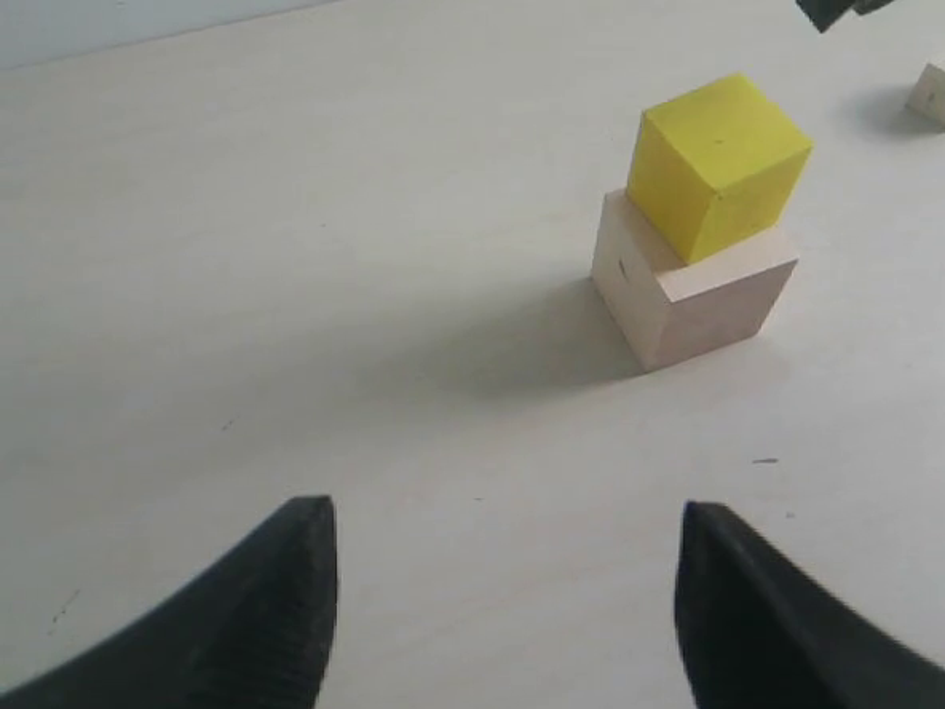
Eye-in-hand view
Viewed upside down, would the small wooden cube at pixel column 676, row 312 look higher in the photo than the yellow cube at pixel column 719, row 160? yes
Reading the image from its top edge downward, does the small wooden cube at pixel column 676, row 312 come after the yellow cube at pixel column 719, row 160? yes
